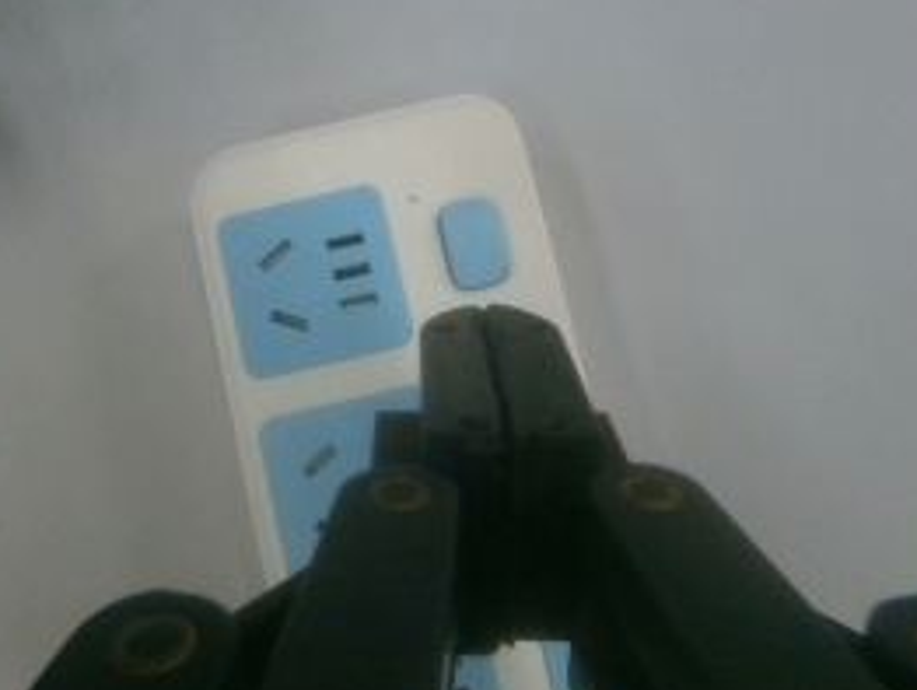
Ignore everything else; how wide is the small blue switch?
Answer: 0.012m
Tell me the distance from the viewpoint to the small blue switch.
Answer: 0.154m
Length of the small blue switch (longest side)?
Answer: 0.017m
